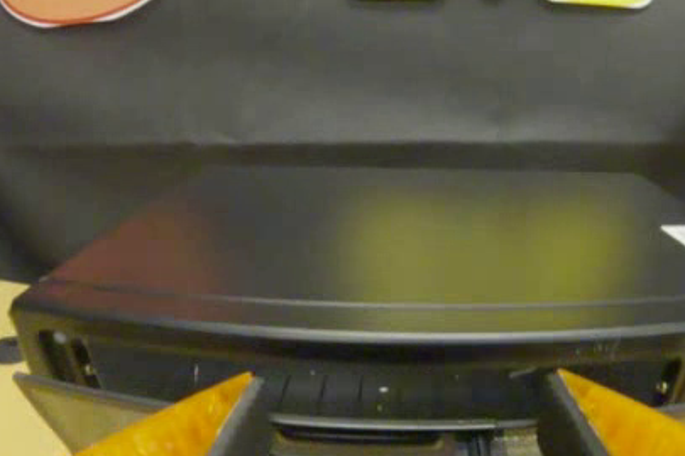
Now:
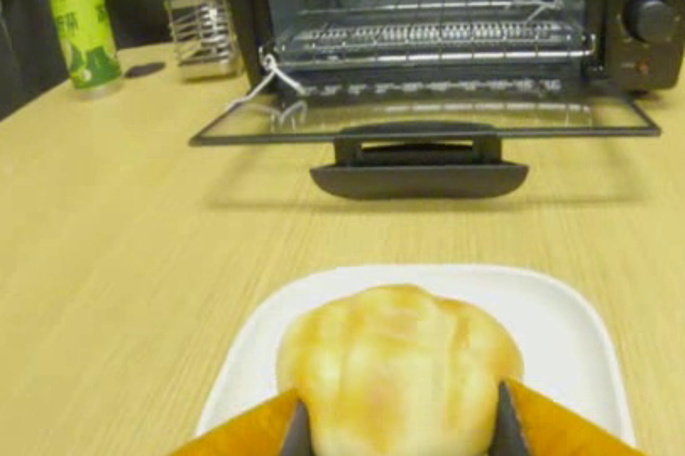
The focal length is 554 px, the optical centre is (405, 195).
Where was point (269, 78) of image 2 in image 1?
out of view
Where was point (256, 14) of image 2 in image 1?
out of view
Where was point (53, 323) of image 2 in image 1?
out of view
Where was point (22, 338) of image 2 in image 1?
out of view
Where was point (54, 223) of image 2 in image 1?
out of view
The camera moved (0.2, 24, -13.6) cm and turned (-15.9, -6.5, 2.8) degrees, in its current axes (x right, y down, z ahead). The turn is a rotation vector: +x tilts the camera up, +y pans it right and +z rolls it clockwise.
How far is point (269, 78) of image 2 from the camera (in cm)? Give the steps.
Same point in image 1: out of view, so can't triangulate
Depth by eye ≈ 40.0 cm
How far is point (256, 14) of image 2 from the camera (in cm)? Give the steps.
Same point in image 1: out of view, so can't triangulate
Depth by eye ≈ 37.8 cm
